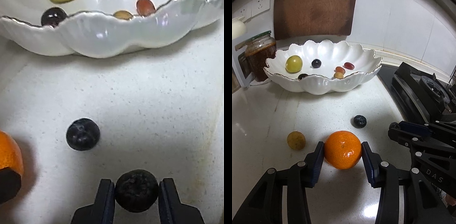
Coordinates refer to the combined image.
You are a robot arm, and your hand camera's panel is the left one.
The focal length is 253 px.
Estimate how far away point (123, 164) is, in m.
0.16
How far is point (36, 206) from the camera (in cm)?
14.2
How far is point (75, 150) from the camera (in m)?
0.17
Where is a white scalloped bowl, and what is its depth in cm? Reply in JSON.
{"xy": [133, 37], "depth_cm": 16.9}
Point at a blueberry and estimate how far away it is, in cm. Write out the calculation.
Pixel: (84, 134)
Opposite edges: (70, 147), (95, 123)
Size in pixels = √((95 − 70)² + (147 − 123)²) = 35 px
Real size ≈ 2.3 cm
Depth = focal length × real size ÷ size in pixels = 253 × 2.3 ÷ 35 = 16.6 cm
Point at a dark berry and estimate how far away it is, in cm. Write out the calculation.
Pixel: (137, 191)
Opposite edges: (136, 169), (136, 212)
Size in pixels = 212 − 169 = 43 px
Real size ≈ 2.2 cm
Depth = focal length × real size ÷ size in pixels = 253 × 2.2 ÷ 43 = 12.9 cm
